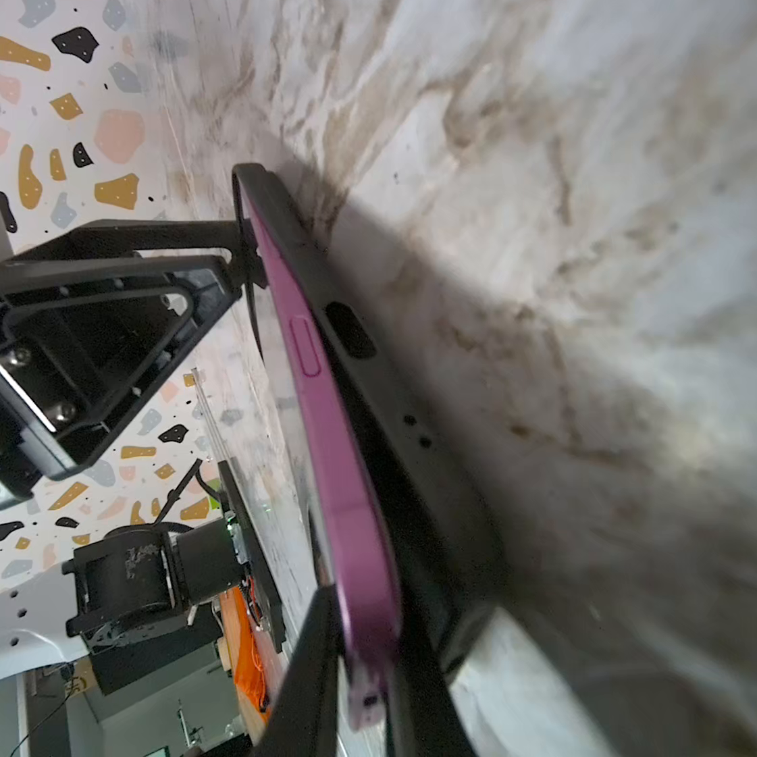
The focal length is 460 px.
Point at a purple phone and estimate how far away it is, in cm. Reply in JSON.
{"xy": [334, 488], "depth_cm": 7.3}
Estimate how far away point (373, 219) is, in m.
0.10
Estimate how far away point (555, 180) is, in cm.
6.0
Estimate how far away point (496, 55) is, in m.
0.07
